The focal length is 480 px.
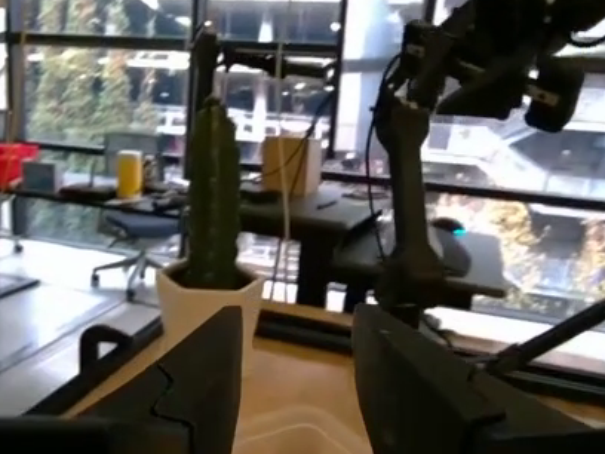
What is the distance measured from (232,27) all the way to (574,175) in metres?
2.32

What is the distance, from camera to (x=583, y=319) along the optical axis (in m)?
0.67

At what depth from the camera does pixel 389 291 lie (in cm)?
73.0

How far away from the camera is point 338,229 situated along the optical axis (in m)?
1.02

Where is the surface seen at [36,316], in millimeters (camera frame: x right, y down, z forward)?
(-1418, 477, 2407)

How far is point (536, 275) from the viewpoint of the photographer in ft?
10.26

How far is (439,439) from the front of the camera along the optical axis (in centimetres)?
6.7

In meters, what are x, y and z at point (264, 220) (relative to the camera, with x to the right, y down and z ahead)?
(-0.087, -0.014, 1.071)

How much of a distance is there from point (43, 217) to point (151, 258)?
3.051ft

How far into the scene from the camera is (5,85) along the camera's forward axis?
332.0 cm

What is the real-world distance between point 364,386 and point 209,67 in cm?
110.4

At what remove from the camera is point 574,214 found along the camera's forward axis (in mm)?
3063

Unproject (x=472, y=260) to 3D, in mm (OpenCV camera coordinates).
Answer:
(373, 75, 1103)

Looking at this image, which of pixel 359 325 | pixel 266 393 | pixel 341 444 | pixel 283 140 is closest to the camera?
pixel 359 325

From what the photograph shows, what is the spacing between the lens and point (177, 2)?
3263 millimetres

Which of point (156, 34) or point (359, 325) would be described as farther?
point (156, 34)

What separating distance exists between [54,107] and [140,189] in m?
1.78

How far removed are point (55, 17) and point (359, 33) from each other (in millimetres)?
2140

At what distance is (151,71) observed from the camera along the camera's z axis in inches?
131.99

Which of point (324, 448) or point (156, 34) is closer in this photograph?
point (324, 448)

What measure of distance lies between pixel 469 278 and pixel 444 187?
2226 millimetres

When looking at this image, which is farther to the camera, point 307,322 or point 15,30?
point 15,30

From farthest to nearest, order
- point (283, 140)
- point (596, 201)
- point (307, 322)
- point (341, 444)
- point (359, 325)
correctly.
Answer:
point (596, 201) → point (283, 140) → point (307, 322) → point (341, 444) → point (359, 325)
